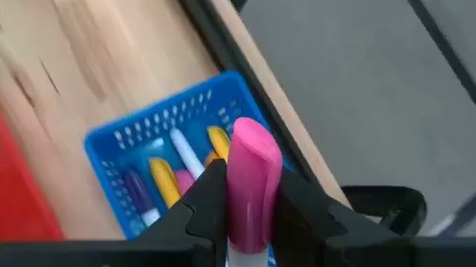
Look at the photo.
<question>Seen from the camera, does the blue basket at pixel column 129, row 141 have to move closer or farther to get over to the pink cap at pixel column 254, row 168?</question>
<answer>Closer.</answer>
<question>With the blue basket at pixel column 129, row 141 as the goal, is the required motion of the pink cap at pixel column 254, row 168 to the left or to the right in the image?</question>
<answer>Left.</answer>
<question>is the pink cap at pixel column 254, row 168 less than 3 centimeters across
Yes or no?</question>
<answer>Yes.</answer>
